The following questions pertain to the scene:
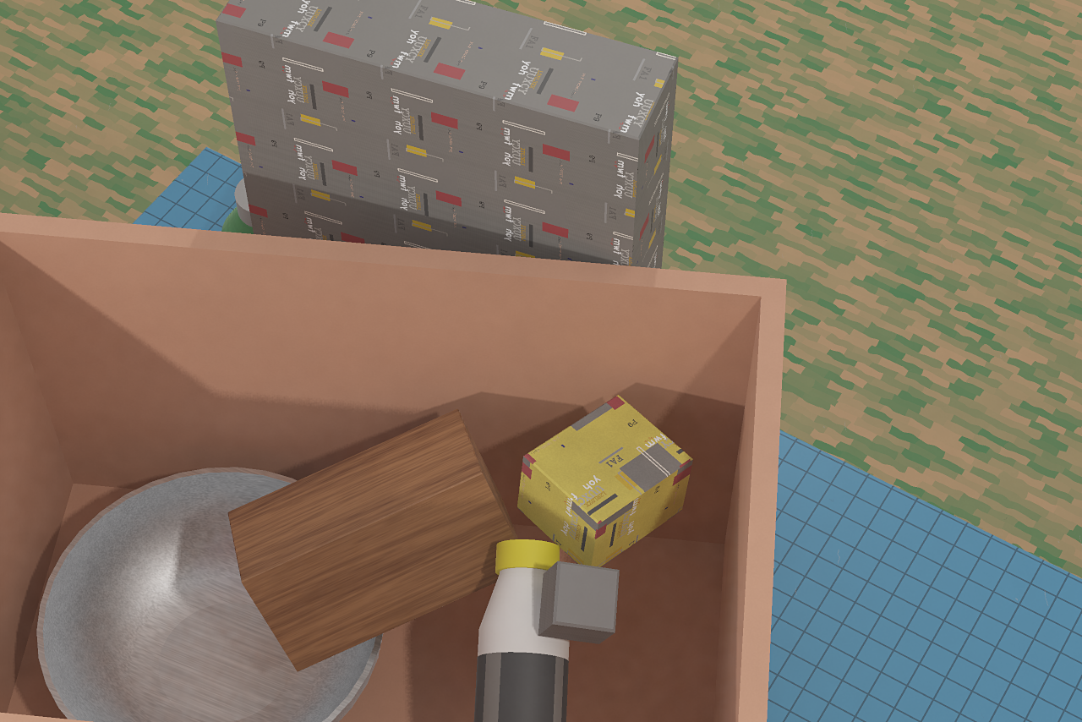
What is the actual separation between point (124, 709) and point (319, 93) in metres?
0.333

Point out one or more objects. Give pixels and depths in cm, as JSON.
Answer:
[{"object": "bottle", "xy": [516, 645], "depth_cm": 91.2}, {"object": "bowl", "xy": [178, 617], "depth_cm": 104.7}]

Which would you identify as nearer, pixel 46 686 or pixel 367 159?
pixel 367 159

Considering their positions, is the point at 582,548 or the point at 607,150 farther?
the point at 582,548

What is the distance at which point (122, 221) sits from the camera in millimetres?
2010

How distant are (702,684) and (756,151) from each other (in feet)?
3.655

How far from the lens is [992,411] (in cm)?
187.6

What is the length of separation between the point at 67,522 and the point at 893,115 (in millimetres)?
1238

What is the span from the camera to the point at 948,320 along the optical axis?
6.360 ft

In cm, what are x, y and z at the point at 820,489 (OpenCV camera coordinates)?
(15.4, 7.1, 110.3)

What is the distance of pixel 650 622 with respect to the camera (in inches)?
41.36

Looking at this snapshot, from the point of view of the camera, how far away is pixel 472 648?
104.1 cm

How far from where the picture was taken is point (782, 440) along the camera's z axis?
112.2 centimetres

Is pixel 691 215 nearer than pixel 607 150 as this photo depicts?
No

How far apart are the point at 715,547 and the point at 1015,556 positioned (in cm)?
16.2

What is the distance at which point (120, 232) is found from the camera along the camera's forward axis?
92.4 centimetres

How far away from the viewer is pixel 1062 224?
6.595ft

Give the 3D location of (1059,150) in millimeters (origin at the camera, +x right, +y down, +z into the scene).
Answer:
(535, -217, 2068)
